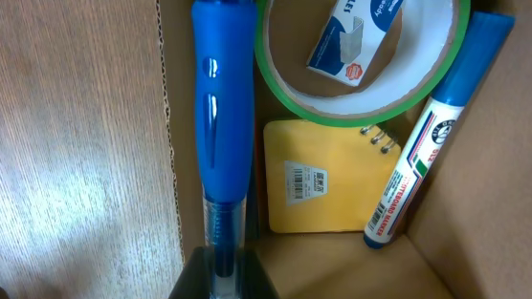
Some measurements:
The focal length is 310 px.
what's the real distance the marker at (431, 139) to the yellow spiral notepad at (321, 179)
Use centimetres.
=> 6.4 cm.
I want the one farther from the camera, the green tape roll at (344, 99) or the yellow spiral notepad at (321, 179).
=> The yellow spiral notepad.
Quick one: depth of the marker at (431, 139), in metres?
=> 0.152 m.
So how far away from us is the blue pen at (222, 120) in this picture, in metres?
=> 0.069 m.
